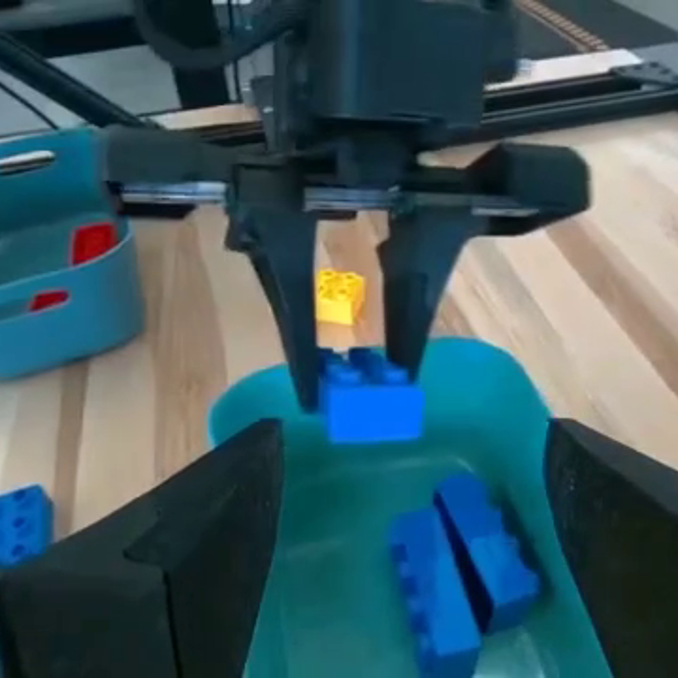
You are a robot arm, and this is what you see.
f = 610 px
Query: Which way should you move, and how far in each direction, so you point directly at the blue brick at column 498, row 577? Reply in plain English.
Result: To aim the arm at the blue brick at column 498, row 577, jog it 4.8 centimetres to the right and 12.6 centimetres down.
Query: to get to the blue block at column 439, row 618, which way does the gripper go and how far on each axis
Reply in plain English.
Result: In the tool frame, the blue block at column 439, row 618 is offset from the fingertips by 2.2 centimetres to the right, 13.3 centimetres down and 9.4 centimetres forward.
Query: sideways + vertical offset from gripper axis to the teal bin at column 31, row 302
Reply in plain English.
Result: The sideways and vertical offset from the gripper's axis to the teal bin at column 31, row 302 is 20.7 centimetres to the left and 4.6 centimetres down.
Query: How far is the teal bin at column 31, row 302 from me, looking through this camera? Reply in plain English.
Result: From the viewpoint of this photo, the teal bin at column 31, row 302 is 35.9 centimetres away.
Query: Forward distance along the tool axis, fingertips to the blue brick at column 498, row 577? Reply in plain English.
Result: Measured along the approach axis, the fingertips are short of the blue brick at column 498, row 577 by 10.9 centimetres.
